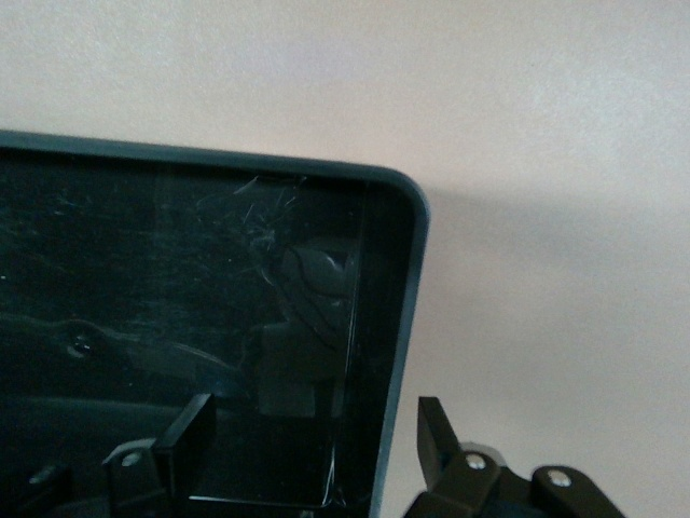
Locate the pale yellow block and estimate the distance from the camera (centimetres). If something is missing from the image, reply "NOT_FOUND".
NOT_FOUND
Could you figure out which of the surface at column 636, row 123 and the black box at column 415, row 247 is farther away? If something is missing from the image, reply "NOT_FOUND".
the surface at column 636, row 123
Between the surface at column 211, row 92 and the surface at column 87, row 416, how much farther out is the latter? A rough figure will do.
6 cm
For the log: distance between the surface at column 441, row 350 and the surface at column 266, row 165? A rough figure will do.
16 cm
